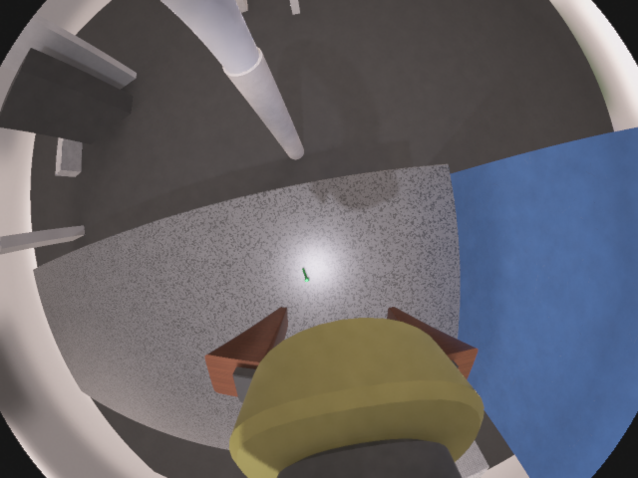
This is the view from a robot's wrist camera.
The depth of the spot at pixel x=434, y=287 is 40.6 cm.
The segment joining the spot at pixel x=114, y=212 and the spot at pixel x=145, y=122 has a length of 73.7 cm.
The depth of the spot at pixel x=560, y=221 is 25.3 cm.
